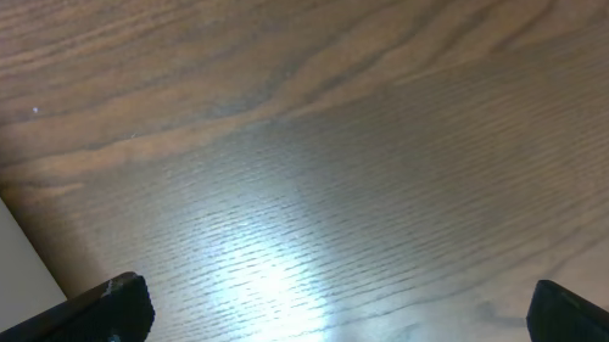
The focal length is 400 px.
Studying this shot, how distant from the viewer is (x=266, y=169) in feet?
0.881

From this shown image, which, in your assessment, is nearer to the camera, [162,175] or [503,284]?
[162,175]

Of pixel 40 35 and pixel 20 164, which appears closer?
pixel 40 35

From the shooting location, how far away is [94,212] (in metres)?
0.278

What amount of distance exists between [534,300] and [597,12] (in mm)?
239

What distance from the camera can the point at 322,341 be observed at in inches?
12.07

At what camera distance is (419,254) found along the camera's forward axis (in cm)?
28.6

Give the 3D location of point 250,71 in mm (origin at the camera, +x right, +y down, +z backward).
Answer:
(-33, -63, -251)

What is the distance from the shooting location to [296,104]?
0.840 feet

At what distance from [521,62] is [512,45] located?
0.013 m

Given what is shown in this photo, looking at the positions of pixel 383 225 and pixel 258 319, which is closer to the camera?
pixel 383 225

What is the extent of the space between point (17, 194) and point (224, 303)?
0.156 m

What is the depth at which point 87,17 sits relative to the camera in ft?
0.798

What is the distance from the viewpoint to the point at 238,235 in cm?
28.2

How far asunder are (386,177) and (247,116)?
0.334 ft

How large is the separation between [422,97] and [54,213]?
0.847 feet

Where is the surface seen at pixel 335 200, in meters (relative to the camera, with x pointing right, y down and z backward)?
(0.022, 0.020, -0.274)

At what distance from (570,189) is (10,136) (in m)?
0.381

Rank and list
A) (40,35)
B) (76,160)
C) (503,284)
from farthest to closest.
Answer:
(503,284) > (76,160) > (40,35)

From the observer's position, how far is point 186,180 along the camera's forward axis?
27.1 cm

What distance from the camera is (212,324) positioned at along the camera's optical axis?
0.991 ft

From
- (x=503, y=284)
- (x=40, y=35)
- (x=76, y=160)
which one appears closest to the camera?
(x=40, y=35)

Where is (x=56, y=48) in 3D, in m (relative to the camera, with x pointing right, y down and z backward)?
(-0.150, -0.075, -0.248)
